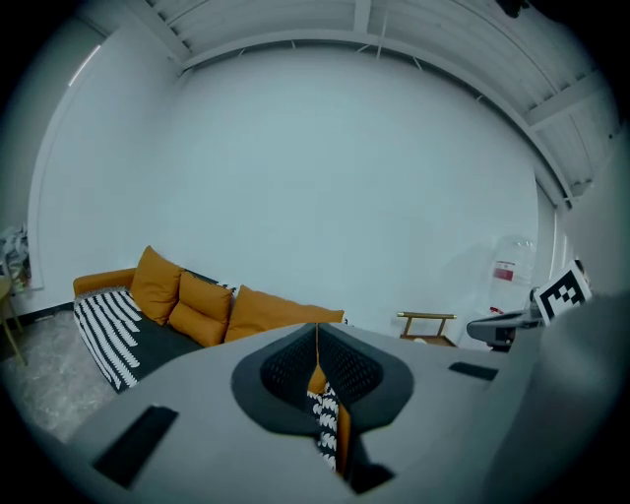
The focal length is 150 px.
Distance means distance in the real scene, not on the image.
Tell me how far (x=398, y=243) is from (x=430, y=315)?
42.7 cm

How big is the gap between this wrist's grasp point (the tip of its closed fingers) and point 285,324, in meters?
0.572

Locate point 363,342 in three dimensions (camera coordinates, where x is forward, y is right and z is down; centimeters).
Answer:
(7.4, 2.7, 5.1)

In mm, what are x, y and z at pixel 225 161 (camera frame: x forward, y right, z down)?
(772, -561, -560)

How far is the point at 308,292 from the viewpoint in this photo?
76.9 cm

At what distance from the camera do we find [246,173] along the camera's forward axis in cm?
76.6

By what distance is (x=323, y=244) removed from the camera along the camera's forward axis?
0.754 meters

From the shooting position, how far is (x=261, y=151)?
754 mm

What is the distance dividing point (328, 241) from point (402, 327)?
2.180 ft

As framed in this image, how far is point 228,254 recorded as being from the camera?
79.2 cm

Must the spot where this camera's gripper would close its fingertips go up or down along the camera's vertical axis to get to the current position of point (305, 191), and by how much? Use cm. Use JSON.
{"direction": "up", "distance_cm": 36.5}

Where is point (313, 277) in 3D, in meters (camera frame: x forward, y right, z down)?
(0.764, -0.009, 0.136)

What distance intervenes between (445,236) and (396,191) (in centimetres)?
39.5

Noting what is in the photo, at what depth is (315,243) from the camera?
757mm

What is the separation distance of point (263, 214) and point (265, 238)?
13.5cm

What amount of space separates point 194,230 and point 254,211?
45.5 cm

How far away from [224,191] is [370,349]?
1.000m

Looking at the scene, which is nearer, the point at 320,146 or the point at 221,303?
the point at 221,303

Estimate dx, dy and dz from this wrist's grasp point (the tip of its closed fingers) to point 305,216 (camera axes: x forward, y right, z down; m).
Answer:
(0.644, -0.058, -0.233)

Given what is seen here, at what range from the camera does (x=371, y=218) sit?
730mm

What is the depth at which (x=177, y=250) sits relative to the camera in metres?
0.819

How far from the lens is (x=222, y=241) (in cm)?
79.2

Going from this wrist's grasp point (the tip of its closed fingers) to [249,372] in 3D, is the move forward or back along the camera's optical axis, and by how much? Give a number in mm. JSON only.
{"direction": "back", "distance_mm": 62}

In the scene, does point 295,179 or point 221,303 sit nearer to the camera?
point 221,303
